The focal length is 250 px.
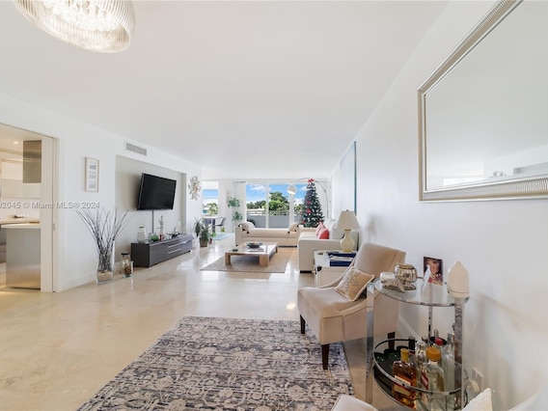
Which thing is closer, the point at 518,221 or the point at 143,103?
the point at 518,221

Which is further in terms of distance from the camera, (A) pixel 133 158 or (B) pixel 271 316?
(A) pixel 133 158

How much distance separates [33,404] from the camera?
1.58 metres

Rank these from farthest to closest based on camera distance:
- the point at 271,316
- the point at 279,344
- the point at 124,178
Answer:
the point at 124,178
the point at 271,316
the point at 279,344

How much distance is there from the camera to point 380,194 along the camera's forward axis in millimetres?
2897

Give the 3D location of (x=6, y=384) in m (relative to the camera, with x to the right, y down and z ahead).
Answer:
(-1.82, 1.22, 1.76)

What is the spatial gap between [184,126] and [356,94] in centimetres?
264

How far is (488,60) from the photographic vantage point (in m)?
1.14

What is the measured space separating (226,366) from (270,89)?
2.57m

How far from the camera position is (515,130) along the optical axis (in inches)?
39.7

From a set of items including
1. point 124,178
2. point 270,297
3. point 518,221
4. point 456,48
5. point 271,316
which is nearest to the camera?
point 518,221

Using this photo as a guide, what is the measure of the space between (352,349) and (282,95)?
2.61 metres

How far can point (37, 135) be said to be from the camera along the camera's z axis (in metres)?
3.59

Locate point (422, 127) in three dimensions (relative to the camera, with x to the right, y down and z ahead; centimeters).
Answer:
(109, -57, 176)

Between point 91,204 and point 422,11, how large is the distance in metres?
4.78

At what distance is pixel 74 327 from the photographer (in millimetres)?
2508

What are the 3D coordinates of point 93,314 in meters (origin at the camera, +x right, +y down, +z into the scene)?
(-1.99, 1.20, 2.81)

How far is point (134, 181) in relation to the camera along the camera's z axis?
5.24 m

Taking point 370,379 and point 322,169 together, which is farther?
point 322,169

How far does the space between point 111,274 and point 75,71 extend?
2.94 metres

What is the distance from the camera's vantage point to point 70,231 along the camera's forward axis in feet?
12.2

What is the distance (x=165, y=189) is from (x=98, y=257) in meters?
2.22

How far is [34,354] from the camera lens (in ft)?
6.81
